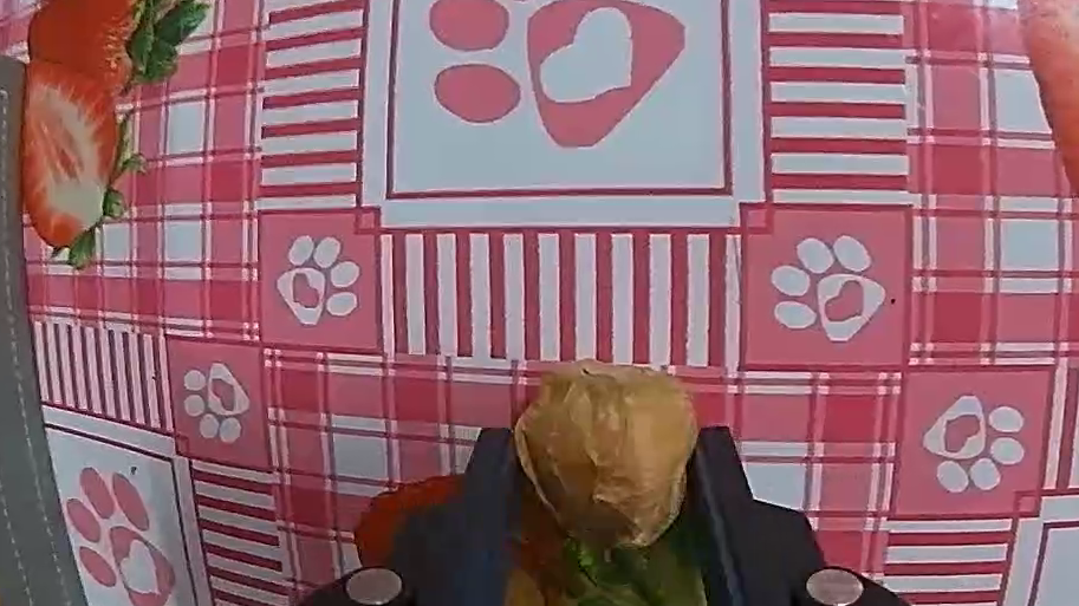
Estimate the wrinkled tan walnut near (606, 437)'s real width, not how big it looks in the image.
Somewhere near 2.7 cm.

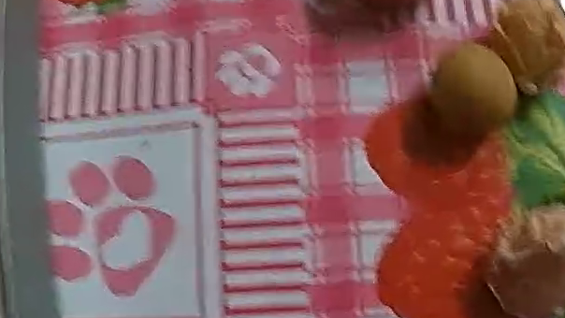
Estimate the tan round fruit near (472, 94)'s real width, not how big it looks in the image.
Somewhere near 2.5 cm.

